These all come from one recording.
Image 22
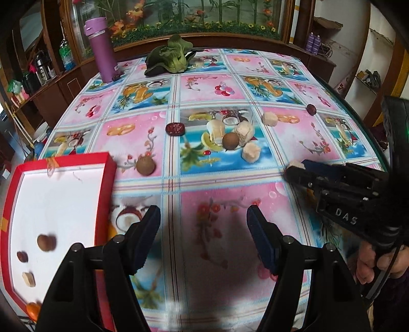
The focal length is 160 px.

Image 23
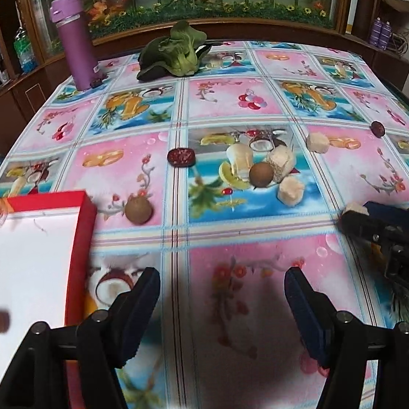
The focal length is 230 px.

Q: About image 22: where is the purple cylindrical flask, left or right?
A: left
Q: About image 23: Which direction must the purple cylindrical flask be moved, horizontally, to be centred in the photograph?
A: right
